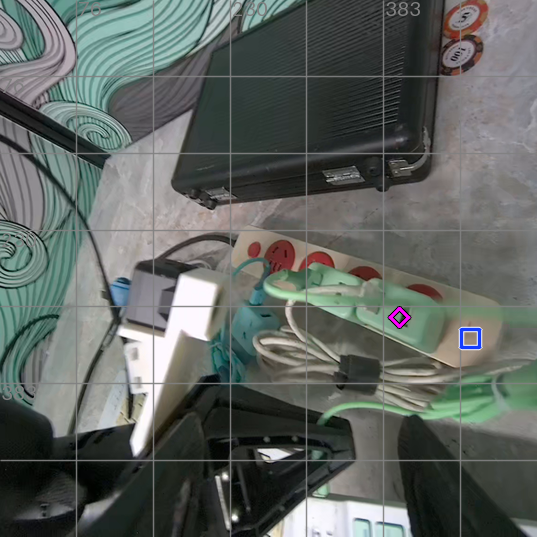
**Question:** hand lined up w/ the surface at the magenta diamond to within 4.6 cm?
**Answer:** No.

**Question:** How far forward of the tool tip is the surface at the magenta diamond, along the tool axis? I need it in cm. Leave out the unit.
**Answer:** 7.9

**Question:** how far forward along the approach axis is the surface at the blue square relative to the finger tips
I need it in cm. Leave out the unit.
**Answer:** 9.1

